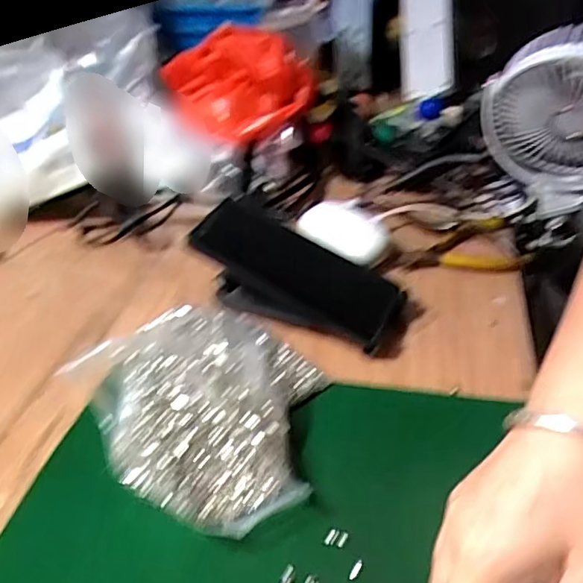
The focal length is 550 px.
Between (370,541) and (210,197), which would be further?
(210,197)

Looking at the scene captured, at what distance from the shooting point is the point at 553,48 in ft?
1.628

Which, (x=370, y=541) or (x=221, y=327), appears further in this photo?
(x=221, y=327)

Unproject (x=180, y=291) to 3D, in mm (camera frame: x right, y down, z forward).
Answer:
(-100, 0, 499)

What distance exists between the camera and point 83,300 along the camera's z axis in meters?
0.494

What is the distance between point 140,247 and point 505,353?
355 mm

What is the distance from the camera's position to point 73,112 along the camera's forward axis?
0.551m

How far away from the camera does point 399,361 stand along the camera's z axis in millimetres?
407

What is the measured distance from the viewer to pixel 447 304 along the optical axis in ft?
1.490

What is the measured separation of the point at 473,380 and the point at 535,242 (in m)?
0.247

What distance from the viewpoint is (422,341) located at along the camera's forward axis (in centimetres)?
42.5

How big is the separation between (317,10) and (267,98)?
0.732 ft

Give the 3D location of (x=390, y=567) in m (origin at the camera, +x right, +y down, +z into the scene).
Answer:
(0.051, 0.143, 0.288)

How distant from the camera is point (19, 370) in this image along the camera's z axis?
42.5 cm

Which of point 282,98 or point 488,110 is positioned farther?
point 282,98

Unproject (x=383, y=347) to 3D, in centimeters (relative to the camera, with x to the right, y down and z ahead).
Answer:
(6.9, 4.2, 41.8)

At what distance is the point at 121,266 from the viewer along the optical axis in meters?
0.542

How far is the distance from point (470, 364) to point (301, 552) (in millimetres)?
183

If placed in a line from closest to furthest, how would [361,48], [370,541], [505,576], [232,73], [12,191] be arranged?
[505,576] < [370,541] < [12,191] < [232,73] < [361,48]

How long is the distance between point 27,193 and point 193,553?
431 mm

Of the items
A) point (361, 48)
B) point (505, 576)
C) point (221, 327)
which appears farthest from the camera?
point (361, 48)

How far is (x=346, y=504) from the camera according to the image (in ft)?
1.039

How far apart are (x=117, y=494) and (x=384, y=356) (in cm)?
20.7
